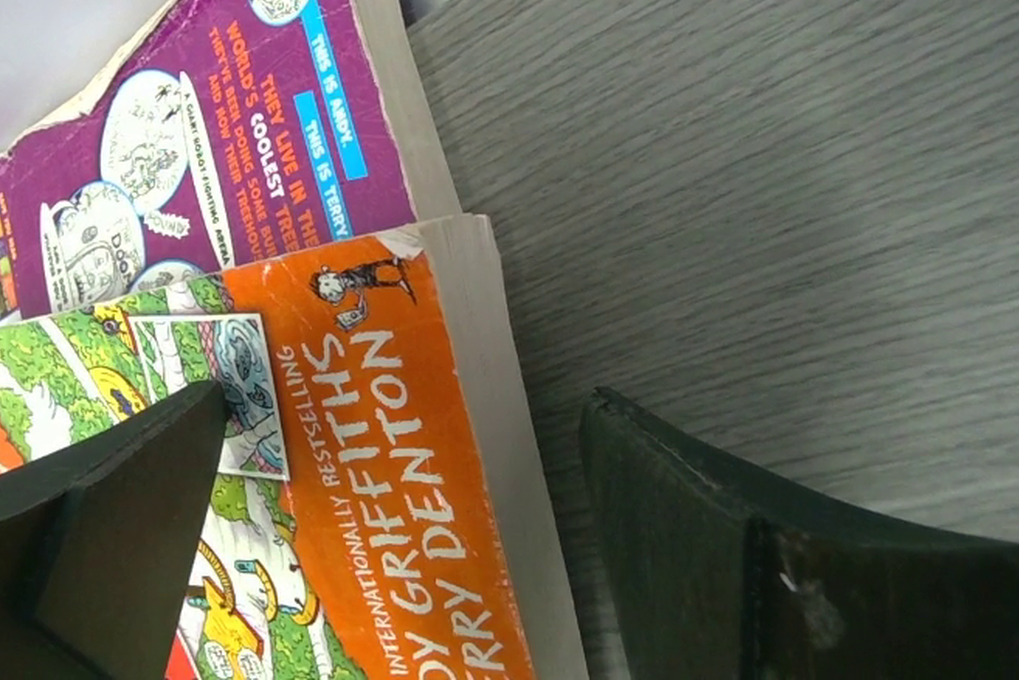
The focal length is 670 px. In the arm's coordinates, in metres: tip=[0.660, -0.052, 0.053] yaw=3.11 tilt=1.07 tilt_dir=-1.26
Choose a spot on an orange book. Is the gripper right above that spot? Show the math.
Orange book: at (363, 579)
Going straight down, the gripper lands at: (398, 397)
Error right in the image ≈ -0.004 m
Error up in the image ≈ -0.038 m
Image right, in the arm's axes = (cos(yaw), sin(yaw)) = (cos(3.11), sin(3.11)) = (-1.000, 0.032)
Image up, in the arm's axes = (-sin(yaw), cos(yaw)) = (-0.032, -1.000)
Move = error right × image right + error up × image up = -0.004 × (-1.000, 0.032) + (-0.038) × (-0.032, -1.000) = (0.005, 0.038) m
Target = tip + move = (0.660, -0.052) + (0.005, 0.038) = (0.665, -0.014) m
Distance to move = √(0.005² + 0.038²) = 0.038 m
Lined up (within 0.02 m)? 0.038 ≥ 0.02, so no
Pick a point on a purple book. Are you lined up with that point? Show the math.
Purple book: at (221, 159)
Going straight down, the gripper lands at: (398, 397)
Error right in the image ≈ -0.058 m
Error up in the image ≈ 0.065 m
Image right, in the arm's axes = (cos(yaw), sin(yaw)) = (cos(3.11), sin(3.11)) = (-1.000, 0.032)
Image up, in the arm's axes = (-sin(yaw), cos(yaw)) = (-0.032, -1.000)
Move = error right × image right + error up × image up = -0.058 × (-1.000, 0.032) + 0.065 × (-0.032, -1.000) = (0.056, -0.067) m
Target = tip + move = (0.660, -0.052) + (0.056, -0.067) = (0.716, -0.119) m
Distance to move = √(0.056² + (-0.067)²) = 0.087 m
Lined up (within 0.02 m)? 0.087 ≥ 0.02, so no
